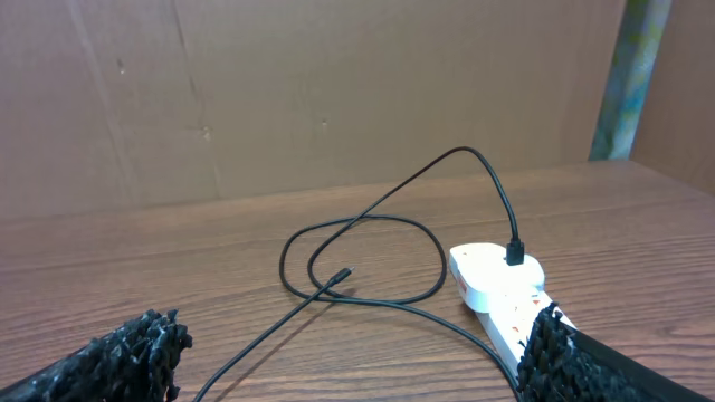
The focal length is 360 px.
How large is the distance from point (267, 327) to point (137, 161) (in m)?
0.414

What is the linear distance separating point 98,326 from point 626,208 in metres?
0.655

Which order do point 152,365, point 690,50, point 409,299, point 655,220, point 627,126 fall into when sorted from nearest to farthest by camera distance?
point 152,365, point 409,299, point 655,220, point 690,50, point 627,126

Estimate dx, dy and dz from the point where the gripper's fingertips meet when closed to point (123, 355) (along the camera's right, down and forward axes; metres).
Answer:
(-0.047, -0.003, -0.022)

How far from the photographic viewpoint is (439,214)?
0.516 meters

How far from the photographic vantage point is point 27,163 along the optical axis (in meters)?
0.583

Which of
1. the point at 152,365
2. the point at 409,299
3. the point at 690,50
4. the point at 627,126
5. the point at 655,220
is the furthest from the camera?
the point at 627,126

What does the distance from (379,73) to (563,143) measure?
349 millimetres

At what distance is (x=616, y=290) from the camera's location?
1.148 ft

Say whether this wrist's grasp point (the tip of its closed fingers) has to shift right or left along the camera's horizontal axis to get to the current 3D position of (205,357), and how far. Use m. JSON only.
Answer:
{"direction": "left", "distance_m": 0.132}

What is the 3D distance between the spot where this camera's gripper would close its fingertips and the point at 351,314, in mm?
269

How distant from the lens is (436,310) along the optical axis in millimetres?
346

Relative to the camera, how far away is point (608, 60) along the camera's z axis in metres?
0.577

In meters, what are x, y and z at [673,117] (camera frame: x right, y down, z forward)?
(0.494, -0.127, 0.557)

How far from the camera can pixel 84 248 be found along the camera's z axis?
1.676 feet

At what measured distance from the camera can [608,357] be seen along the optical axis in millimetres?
69

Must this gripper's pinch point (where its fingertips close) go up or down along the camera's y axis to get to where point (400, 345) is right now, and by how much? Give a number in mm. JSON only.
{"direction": "down", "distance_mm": 92}

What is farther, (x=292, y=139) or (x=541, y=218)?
(x=292, y=139)

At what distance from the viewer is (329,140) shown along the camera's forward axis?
1.969 feet

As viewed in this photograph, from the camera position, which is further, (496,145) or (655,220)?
(496,145)

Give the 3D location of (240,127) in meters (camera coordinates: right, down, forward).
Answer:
(-0.183, -0.115, 0.583)

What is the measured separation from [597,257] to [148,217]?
63.6 centimetres

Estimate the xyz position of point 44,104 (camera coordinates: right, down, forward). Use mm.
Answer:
(-474, -145, 548)

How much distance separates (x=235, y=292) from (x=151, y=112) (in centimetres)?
34.6

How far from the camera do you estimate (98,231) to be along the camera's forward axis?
0.553 m

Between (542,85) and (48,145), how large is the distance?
2.627 feet
